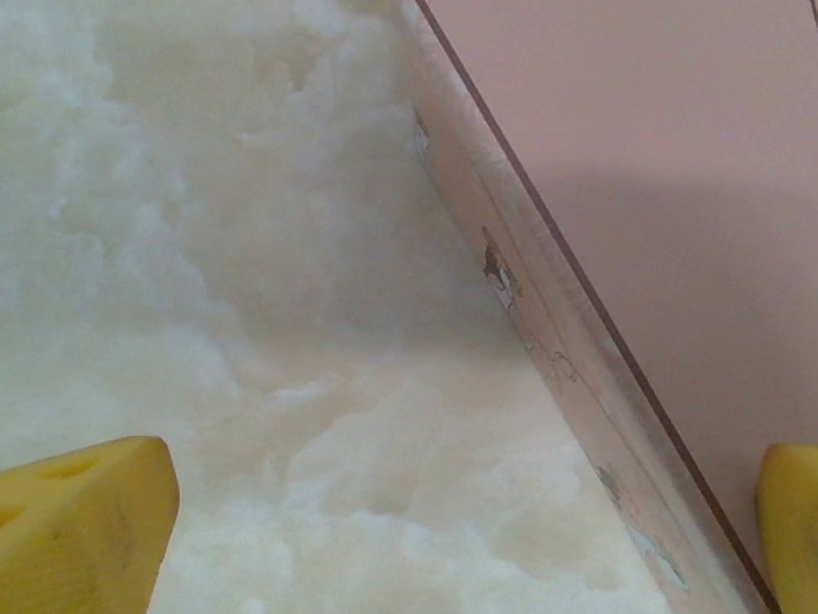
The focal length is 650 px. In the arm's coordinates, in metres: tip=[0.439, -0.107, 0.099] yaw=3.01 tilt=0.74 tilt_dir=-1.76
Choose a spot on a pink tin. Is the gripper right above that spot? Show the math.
Pink tin: at (685, 200)
Spot straight below the gripper: (445, 452)
Error right in the picture: about 0.037 m
Error up in the picture: about 0.042 m
Picture right, in the arm's axes = (cos(yaw), sin(yaw)) = (cos(3.01), sin(3.01)) = (-0.991, 0.131)
Picture up, in the arm's axes = (-sin(yaw), cos(yaw)) = (-0.131, -0.991)
Move = error right * picture right + error up * picture up = 0.037 * (-0.991, 0.131) + 0.042 * (-0.131, -0.991) = (-0.042, -0.037) m
Target = tip + move = (0.439, -0.107) + (-0.042, -0.037) = (0.397, -0.144) m
Length of the move = sqrt((-0.042)^2 + (-0.037)^2) = 0.056 m
Lined up (within 0.02 m)? 0.056 >= 0.02, so no
